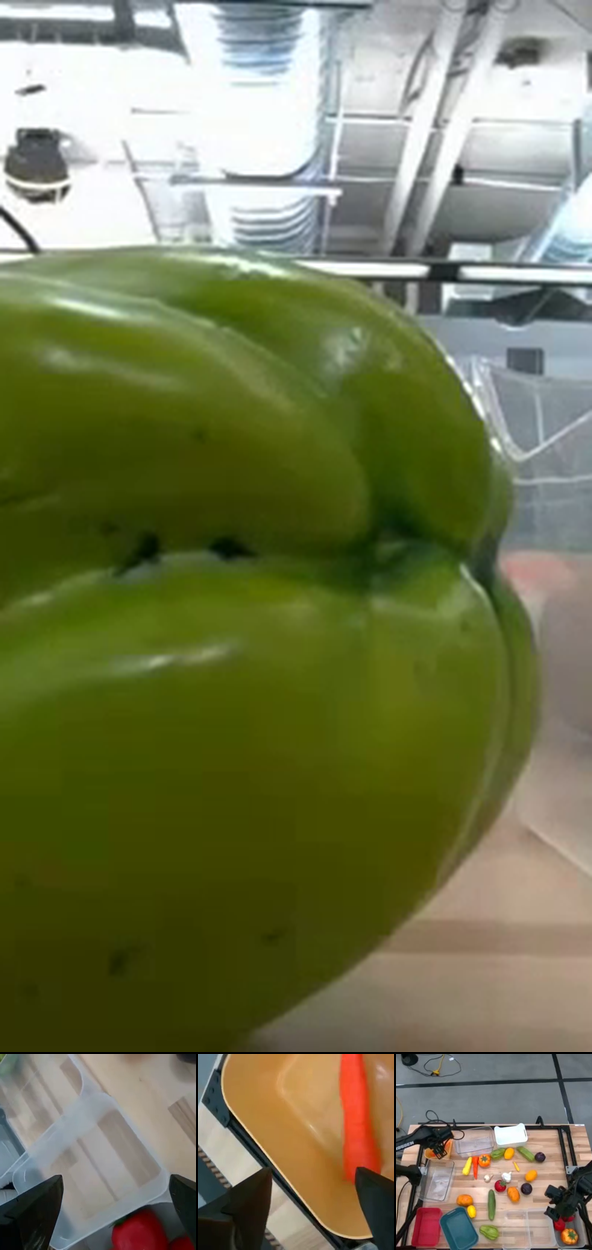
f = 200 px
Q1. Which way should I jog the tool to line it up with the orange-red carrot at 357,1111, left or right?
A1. right

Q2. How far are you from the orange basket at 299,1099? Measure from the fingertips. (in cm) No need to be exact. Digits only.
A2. 16

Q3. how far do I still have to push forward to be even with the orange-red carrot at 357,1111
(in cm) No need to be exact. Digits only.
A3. 9

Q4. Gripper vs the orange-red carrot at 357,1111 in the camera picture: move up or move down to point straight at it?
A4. up

